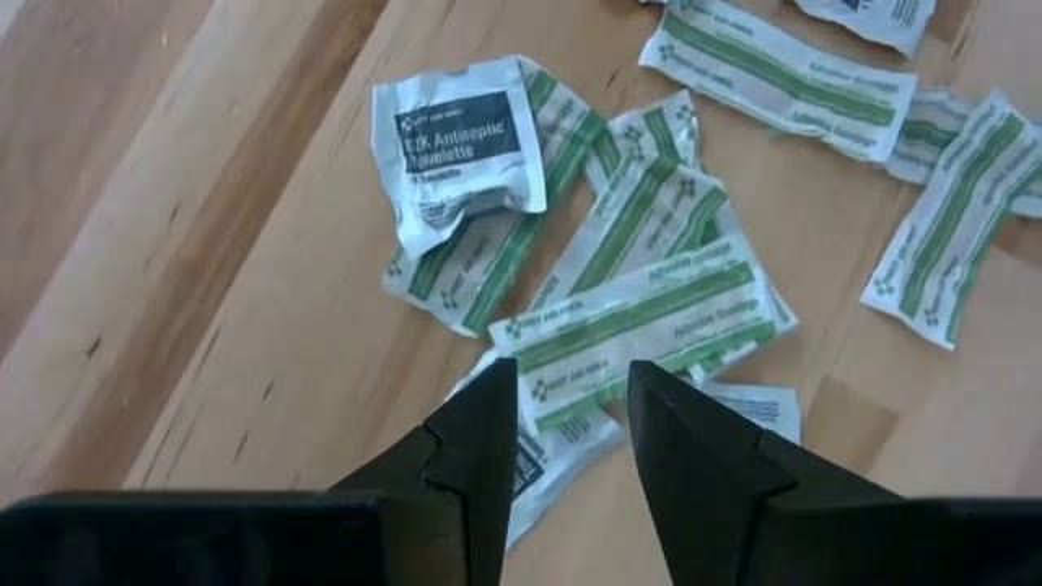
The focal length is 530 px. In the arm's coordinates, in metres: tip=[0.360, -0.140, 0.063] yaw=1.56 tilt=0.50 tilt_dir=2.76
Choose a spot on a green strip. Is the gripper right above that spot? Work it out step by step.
Green strip: at (1006, 131)
Where the gripper would land: (527, 379)
Error right in the image ≈ 0.171 m
Error up in the image ≈ 0.085 m
Image right, in the arm's axes = (cos(yaw), sin(yaw)) = (cos(1.56), sin(1.56)) = (0.011, 1.000)
Image up, in the arm's axes = (-sin(yaw), cos(yaw)) = (-1.000, 0.011)
Move = error right * image right + error up * image up = 0.171 * (0.011, 1.000) + 0.085 * (-1.000, 0.011) = (-0.083, 0.172) m
Target = tip + move = (0.360, -0.140) + (-0.083, 0.172) = (0.277, 0.032) m
Distance to move = sqrt((-0.083)^2 + 0.172^2) = 0.191 m
Lined up (within 0.02 m)? 0.191 >= 0.02, so no
